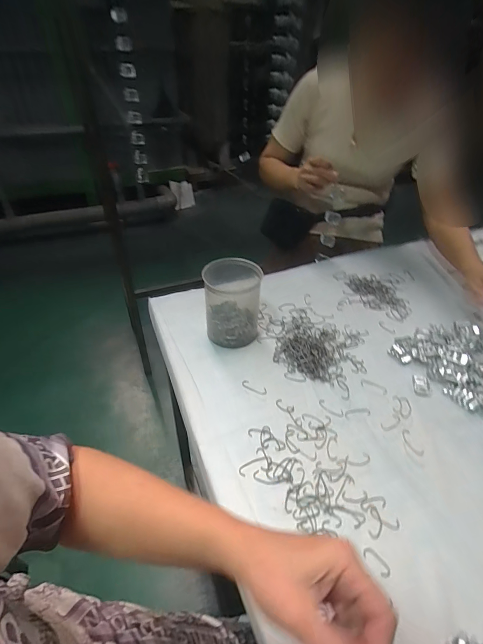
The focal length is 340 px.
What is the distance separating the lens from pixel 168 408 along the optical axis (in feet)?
4.482

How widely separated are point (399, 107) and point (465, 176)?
35.8 cm

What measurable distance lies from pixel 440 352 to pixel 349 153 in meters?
0.524

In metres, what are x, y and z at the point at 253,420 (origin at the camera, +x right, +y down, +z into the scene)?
(0.018, 0.151, 0.518)

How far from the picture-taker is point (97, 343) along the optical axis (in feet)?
7.236

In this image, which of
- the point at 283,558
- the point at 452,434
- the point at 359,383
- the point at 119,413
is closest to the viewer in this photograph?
the point at 283,558

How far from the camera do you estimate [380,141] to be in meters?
0.836

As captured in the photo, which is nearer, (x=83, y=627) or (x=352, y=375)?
(x=83, y=627)

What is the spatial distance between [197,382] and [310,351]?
0.686 feet

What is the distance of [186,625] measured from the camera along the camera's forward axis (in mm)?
456

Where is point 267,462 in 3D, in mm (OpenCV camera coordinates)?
(35, 193, 463)

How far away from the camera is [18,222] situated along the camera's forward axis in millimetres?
2377

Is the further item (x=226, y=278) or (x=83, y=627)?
(x=226, y=278)

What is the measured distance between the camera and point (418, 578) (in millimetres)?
366

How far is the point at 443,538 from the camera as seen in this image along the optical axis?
400mm

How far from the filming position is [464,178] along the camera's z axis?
1002 millimetres

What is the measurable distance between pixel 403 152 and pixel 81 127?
2.034 meters

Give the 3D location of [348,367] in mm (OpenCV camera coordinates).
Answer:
(189, 82, 611)

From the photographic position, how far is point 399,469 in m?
0.466

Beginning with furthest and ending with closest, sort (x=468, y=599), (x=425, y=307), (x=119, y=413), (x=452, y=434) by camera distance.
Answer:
(x=119, y=413)
(x=425, y=307)
(x=452, y=434)
(x=468, y=599)

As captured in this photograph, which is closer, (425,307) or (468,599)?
(468,599)

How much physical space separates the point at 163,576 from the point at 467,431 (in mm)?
955

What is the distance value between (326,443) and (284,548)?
27.5 cm
